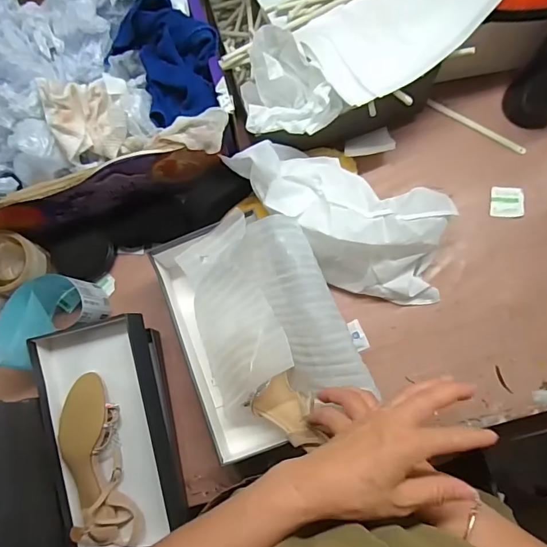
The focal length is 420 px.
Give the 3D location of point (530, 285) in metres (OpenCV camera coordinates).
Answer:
(0.356, 0.023, 0.623)

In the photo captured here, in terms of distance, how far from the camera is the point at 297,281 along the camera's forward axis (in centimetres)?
51.2

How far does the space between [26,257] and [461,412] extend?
637 millimetres

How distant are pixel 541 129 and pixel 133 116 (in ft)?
1.89

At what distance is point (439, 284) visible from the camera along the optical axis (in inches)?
24.83

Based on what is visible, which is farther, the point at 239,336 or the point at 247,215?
the point at 247,215

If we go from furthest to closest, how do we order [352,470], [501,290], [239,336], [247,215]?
[501,290] → [247,215] → [239,336] → [352,470]

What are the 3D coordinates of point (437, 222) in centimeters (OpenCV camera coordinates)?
(20.6, -5.9, 57.0)

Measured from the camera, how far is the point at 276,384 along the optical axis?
0.55 meters

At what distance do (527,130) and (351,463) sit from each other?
0.60m

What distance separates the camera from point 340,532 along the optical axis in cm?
29.0

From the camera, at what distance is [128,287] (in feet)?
2.13

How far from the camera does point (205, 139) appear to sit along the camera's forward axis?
0.54 metres

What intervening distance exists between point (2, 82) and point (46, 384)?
1.269 ft

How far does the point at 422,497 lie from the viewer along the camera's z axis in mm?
297

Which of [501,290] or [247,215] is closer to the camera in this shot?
[247,215]

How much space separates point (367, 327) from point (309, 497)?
358mm

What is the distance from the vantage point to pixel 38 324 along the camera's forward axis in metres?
0.56

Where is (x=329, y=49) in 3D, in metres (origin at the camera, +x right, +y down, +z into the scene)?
(0.066, -0.268, 0.564)

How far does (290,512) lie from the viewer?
28.5cm

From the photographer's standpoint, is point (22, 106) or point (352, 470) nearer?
point (352, 470)

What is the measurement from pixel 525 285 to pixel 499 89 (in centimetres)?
29.8

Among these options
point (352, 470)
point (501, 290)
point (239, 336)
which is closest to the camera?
point (352, 470)
